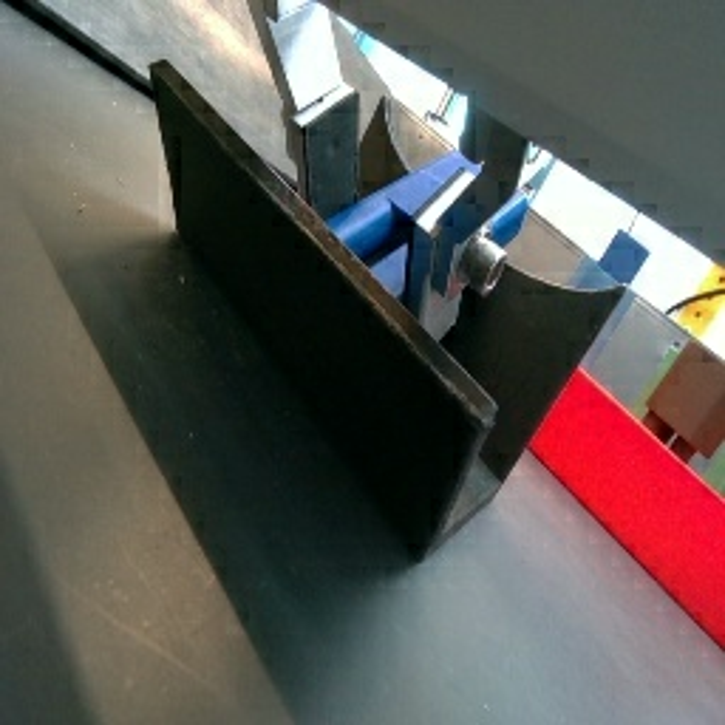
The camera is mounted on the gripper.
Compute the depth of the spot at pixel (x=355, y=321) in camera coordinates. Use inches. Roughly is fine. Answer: 4 inches.
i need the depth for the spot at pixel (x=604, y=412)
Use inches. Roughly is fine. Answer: 11 inches.
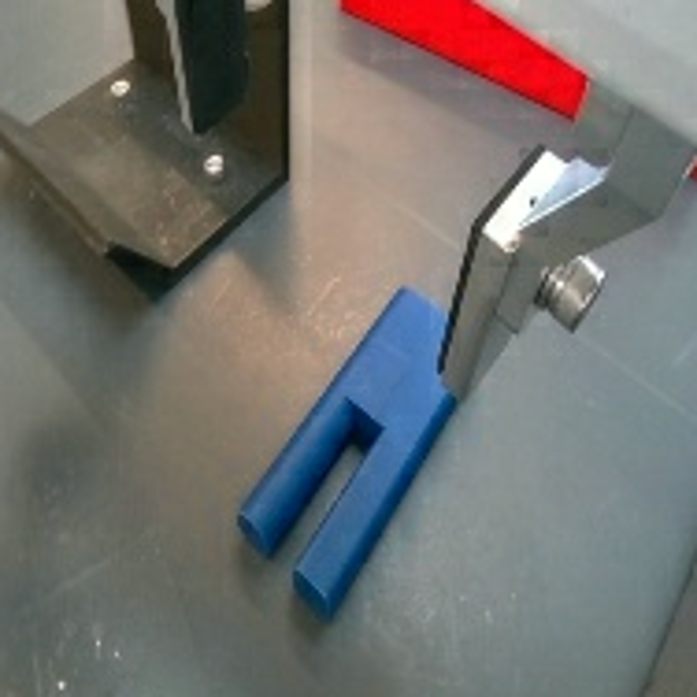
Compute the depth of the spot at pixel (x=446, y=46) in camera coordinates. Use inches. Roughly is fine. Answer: 14 inches.
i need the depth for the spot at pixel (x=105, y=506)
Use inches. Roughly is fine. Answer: 8 inches.
